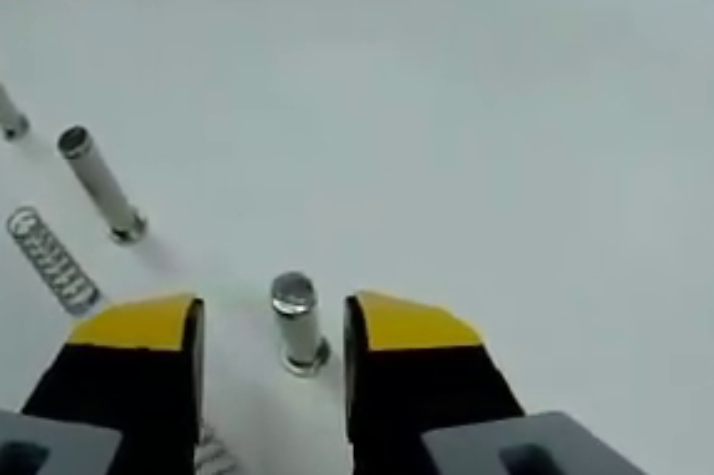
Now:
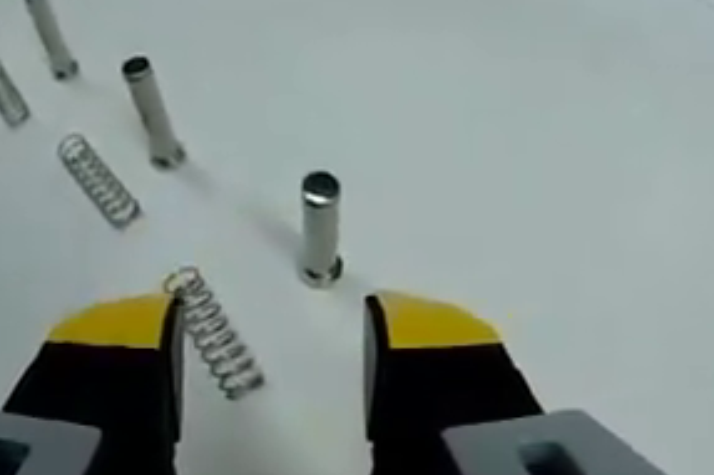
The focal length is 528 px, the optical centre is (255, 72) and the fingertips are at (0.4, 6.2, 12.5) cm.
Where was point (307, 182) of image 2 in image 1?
[278, 289]
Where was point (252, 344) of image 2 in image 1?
[234, 449]
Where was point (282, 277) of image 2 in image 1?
[262, 363]
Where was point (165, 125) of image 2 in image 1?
[116, 197]
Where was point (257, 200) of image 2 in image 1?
[228, 274]
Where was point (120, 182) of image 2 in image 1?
[75, 262]
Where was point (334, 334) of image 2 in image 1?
[326, 425]
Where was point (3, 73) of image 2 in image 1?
out of view
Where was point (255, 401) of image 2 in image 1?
out of view
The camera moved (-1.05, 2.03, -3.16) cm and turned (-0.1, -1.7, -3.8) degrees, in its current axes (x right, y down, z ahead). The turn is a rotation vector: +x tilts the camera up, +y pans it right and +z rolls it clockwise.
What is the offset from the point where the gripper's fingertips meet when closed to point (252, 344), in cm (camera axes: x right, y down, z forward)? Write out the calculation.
In image 1: (234, 449)
Lens distortion: too large to triangulate
Depth by eye ≈ 16.7 cm
Right of the camera ≈ -0.1 cm
Down from the camera ≈ 9.5 cm
From the fingertips = (right, down, depth) − fingertips = (-0.1, 9.5, 16.7) − (0.4, 6.2, 12.5) = (-0.5, 3.3, 4.2) cm
Between the fingers? no
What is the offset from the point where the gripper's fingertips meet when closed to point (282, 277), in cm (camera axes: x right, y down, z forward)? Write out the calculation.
In image 1: (262, 363)
Lens distortion: too large to triangulate
Depth by eye ≈ 18.7 cm
Right of the camera ≈ 1.0 cm
Down from the camera ≈ 7.7 cm
From the fingertips = (right, down, depth) − fingertips = (1.0, 7.7, 18.7) − (0.4, 6.2, 12.5) = (0.6, 1.5, 6.2) cm
Between the fingers? no
